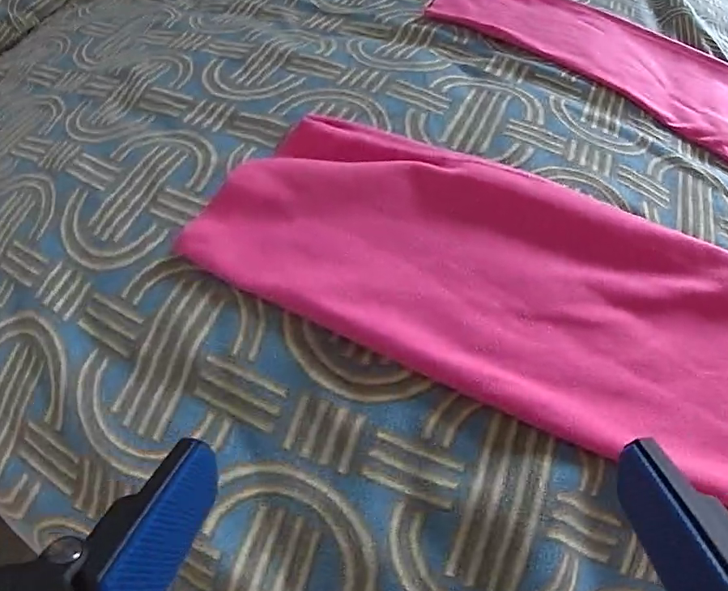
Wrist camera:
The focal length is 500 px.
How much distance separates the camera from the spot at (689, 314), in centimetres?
Roughly 17 centimetres.
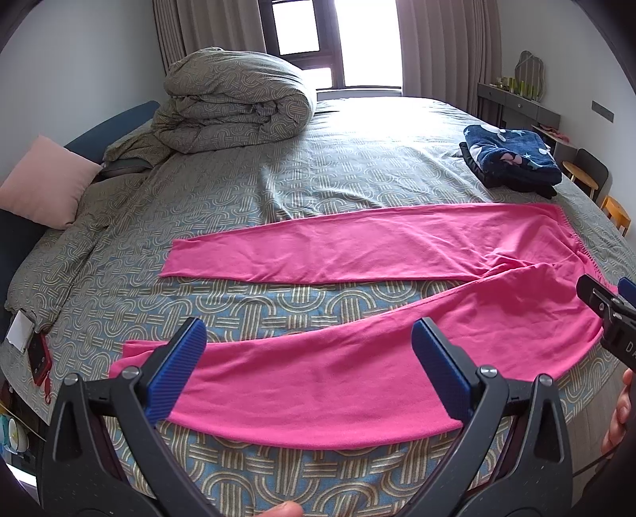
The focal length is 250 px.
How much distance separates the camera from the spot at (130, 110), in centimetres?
Roughly 99 centimetres.
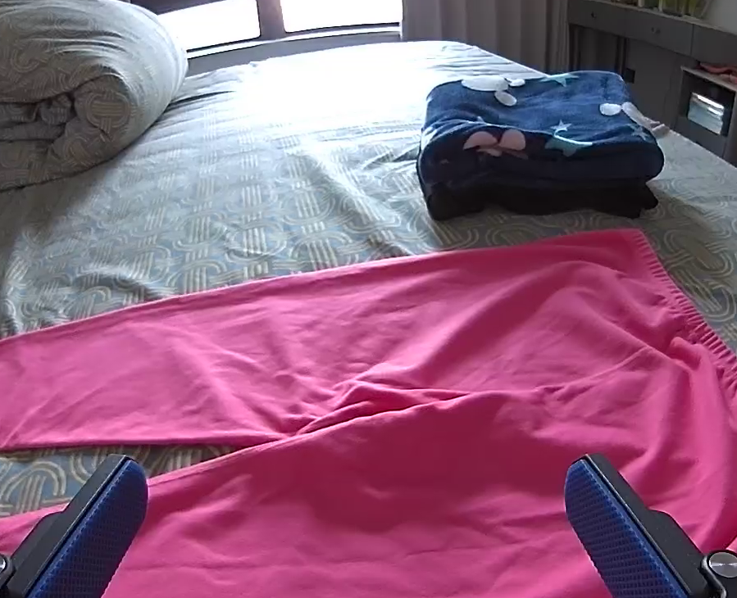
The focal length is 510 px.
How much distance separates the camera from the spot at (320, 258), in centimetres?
Roughly 47 centimetres.
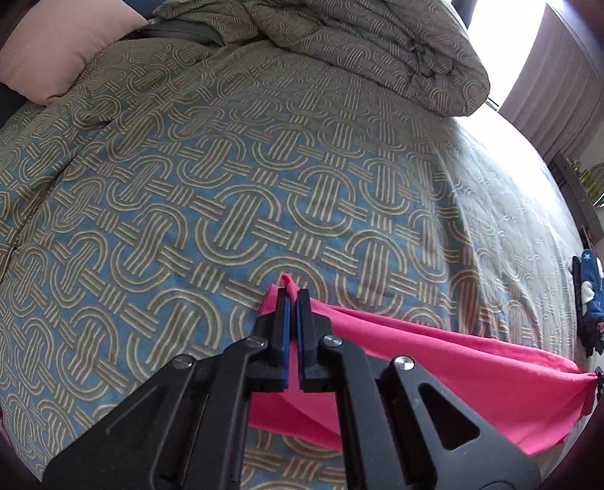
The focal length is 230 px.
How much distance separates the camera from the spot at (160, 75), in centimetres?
Roughly 27 centimetres.
